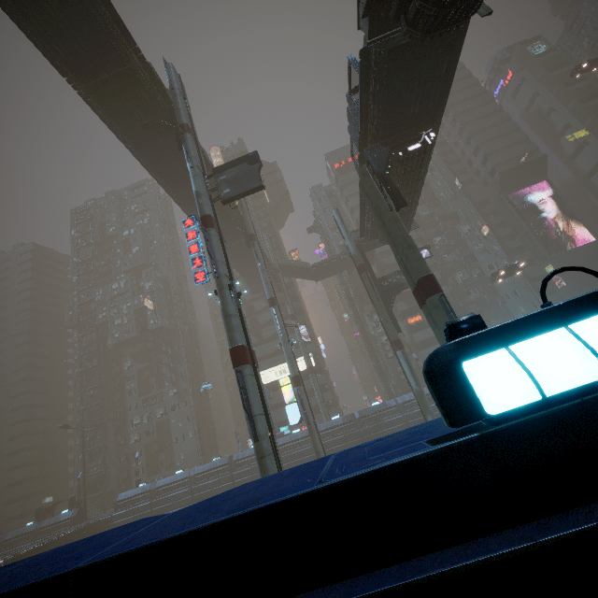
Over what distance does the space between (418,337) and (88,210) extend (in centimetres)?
8730

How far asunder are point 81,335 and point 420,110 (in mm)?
75782

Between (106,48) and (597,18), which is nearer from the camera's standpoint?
(106,48)

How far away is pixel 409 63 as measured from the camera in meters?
15.5

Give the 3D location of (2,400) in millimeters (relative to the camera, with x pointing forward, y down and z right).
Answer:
(67438, 22866, -66911)

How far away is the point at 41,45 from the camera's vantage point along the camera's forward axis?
19.7m

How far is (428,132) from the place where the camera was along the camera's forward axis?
19.9m

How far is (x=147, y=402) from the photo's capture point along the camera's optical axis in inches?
2432

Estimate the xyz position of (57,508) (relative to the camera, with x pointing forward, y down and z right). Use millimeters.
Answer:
(64250, 45075, -51902)

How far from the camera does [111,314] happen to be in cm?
6606

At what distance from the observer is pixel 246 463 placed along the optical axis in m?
40.7

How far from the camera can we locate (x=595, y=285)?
49.5 m

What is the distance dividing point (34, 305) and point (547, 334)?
101692 millimetres

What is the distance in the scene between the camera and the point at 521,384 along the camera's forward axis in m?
1.35

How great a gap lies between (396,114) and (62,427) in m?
59.7

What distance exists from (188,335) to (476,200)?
230ft

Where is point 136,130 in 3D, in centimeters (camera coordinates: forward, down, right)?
(2584, -1458, -1401)

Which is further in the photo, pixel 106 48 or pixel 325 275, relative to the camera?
pixel 325 275

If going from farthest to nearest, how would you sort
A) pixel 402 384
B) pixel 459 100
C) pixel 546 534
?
pixel 459 100, pixel 402 384, pixel 546 534

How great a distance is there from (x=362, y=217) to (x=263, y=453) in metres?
21.9

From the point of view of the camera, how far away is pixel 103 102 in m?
23.2

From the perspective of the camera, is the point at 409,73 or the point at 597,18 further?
the point at 597,18

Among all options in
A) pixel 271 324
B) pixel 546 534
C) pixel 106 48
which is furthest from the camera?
pixel 271 324
